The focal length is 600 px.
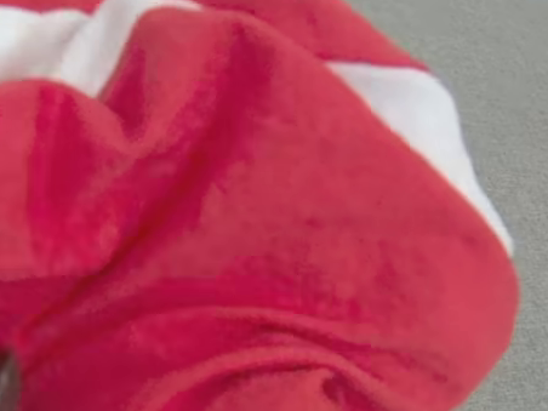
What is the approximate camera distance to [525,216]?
25.6 cm

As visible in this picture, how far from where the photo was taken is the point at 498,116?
0.932 feet

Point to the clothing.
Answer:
(90, 213)

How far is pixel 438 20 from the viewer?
12.10 inches

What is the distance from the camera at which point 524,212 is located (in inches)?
10.12
